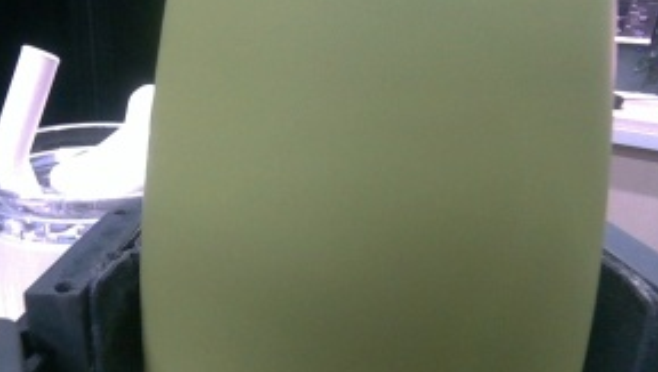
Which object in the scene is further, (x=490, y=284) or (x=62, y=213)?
(x=62, y=213)

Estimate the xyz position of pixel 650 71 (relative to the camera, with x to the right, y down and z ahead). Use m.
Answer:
(1.013, -0.361, 1.629)

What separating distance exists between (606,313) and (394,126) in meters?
0.050

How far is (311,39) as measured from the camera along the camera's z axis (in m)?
0.053

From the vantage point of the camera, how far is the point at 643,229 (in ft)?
4.414

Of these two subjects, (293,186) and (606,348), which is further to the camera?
(606,348)

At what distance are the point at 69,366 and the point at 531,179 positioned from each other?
0.065 meters

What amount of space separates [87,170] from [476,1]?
0.178 m

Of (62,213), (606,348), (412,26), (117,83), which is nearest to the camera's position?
(412,26)

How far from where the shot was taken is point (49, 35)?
126.0 cm

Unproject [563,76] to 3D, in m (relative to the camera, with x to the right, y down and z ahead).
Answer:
(0.025, -0.012, 0.055)

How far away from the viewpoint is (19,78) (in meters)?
0.166

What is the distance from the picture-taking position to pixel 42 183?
0.186 metres

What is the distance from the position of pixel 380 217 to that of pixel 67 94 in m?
1.518

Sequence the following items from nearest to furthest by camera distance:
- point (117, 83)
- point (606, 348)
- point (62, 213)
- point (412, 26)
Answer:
point (412, 26) → point (606, 348) → point (62, 213) → point (117, 83)

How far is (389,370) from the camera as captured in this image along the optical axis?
0.060 m

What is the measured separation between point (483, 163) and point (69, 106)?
152.5cm

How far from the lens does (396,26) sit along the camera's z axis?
52 mm

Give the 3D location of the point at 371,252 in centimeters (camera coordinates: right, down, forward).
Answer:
(0.5, 0.7, 5.6)

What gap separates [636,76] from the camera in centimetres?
167.8

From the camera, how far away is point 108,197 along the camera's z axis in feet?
0.552
